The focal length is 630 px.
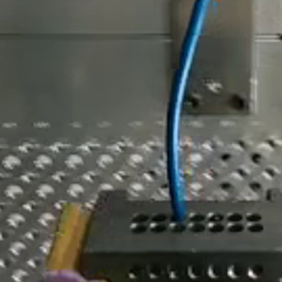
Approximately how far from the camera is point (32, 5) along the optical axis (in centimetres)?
39.1

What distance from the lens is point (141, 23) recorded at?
15.48 inches

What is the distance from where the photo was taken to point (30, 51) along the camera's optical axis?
398 mm

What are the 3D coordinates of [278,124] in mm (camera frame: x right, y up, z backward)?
(91, 11, -408)

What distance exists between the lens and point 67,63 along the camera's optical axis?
0.40m

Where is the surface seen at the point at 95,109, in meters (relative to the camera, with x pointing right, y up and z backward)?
(-0.029, 0.020, -0.407)

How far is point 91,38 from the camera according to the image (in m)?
0.40

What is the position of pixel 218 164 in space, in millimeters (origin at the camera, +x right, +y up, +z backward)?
(51, -15, -415)

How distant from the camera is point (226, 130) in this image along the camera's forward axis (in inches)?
16.13

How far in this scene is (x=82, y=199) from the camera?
1.386 ft

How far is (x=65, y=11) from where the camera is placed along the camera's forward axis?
0.39 m

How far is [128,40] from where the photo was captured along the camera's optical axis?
1.300 feet
